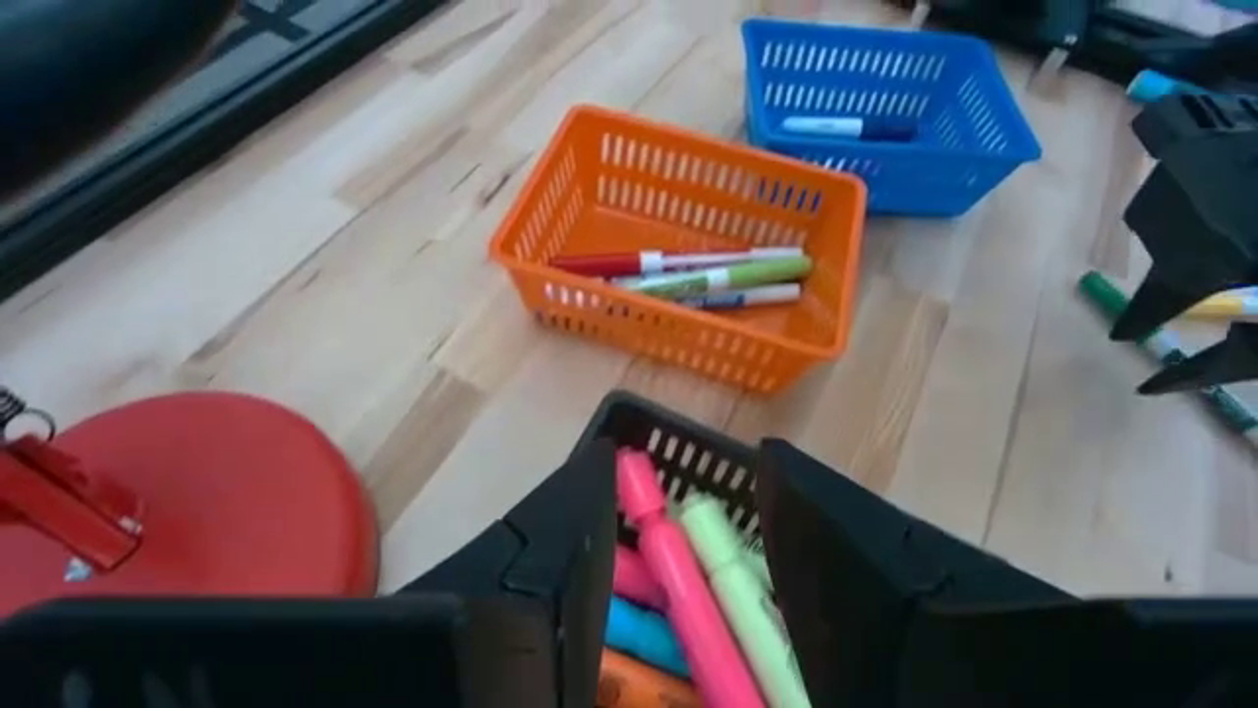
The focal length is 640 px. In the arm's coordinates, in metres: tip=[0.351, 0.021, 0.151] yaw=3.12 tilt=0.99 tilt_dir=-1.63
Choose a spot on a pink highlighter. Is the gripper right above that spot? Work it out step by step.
Pink highlighter: pixel (714, 657)
Spot straight below the gripper: (641, 656)
Error right in the picture ≈ 0.023 m
Error up in the picture ≈ -0.005 m
Picture right, in the arm's axes = (cos(yaw), sin(yaw)) = (cos(3.12), sin(3.12)) = (-1.000, 0.022)
Picture up, in the arm's axes = (-sin(yaw), cos(yaw)) = (-0.022, -1.000)
Move = error right × picture right + error up × picture up = 0.023 × (-1.000, 0.022) + (-0.005) × (-0.022, -1.000) = (-0.023, 0.006) m
New position = tip + move = (0.351, 0.021) + (-0.023, 0.006) = (0.328, 0.027) m
Distance to move = √((-0.023)² + 0.006²) = 0.024 m
Lined up (within 0.02 m)? 0.024 ≥ 0.02, so no
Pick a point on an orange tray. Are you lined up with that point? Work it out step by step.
Orange tray: pixel (639, 185)
Spot straight below the gripper: (641, 656)
Error right in the picture ≈ -0.001 m
Error up in the picture ≈ 0.233 m
Picture right, in the arm's axes = (cos(yaw), sin(yaw)) = (cos(3.12), sin(3.12)) = (-1.000, 0.022)
Picture up, in the arm's axes = (-sin(yaw), cos(yaw)) = (-0.022, -1.000)
Move = error right × picture right + error up × picture up = -0.001 × (-1.000, 0.022) + 0.233 × (-0.022, -1.000) = (-0.004, -0.233) m
New position = tip + move = (0.351, 0.021) + (-0.004, -0.233) = (0.347, -0.212) m
Distance to move = √((-0.004)² + (-0.233)²) = 0.233 m
Lined up (within 0.02 m)? 0.233 ≥ 0.02, so no
